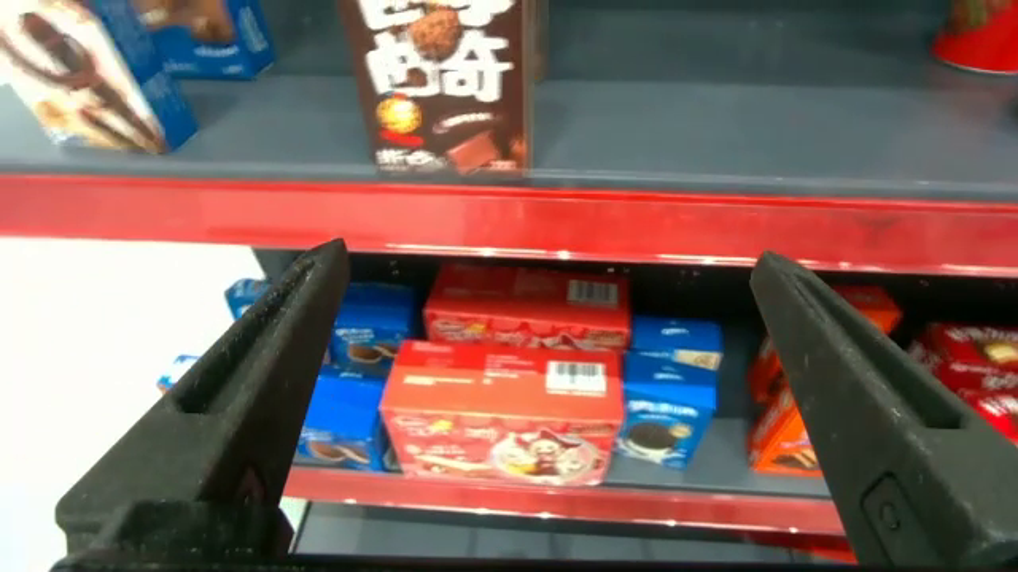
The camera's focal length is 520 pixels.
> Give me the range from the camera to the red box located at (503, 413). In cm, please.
around 49.3 centimeters
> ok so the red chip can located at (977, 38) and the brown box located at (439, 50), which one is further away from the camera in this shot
the red chip can
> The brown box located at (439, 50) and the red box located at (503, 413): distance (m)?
around 0.336 meters
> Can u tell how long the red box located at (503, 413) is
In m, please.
around 0.227 meters
